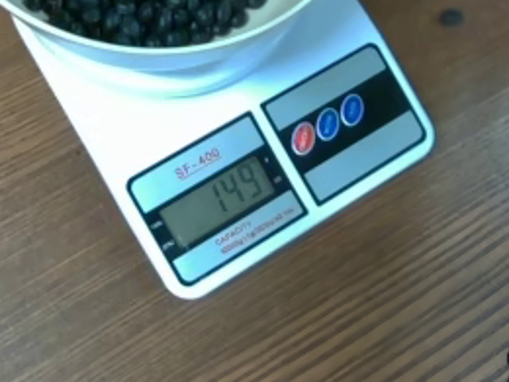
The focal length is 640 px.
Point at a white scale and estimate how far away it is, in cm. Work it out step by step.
Location: (233, 163)
Opposite edges: (97, 165), (366, 12)
Size in pixels = √((366 − 97)² + (165 − 12)²) = 309 px
Real size ≈ 15.1 cm
Distance from the camera = focal length × real size ÷ size in pixels = 640 × 15.1 ÷ 309 = 31.3 cm
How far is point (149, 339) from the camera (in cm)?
29.4
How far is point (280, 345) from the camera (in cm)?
30.1
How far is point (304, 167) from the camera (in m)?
0.302
